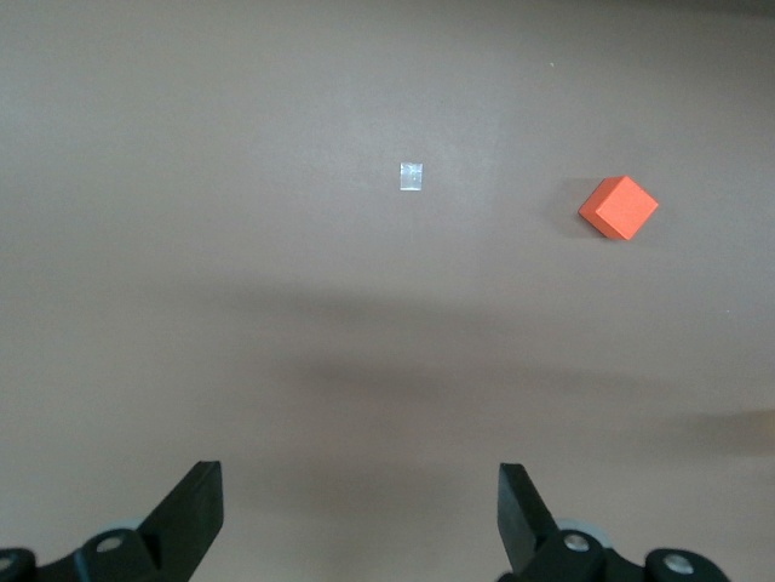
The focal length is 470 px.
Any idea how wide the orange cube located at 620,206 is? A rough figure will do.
6 centimetres wide.
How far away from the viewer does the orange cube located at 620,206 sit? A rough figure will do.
I'd say 49 centimetres.
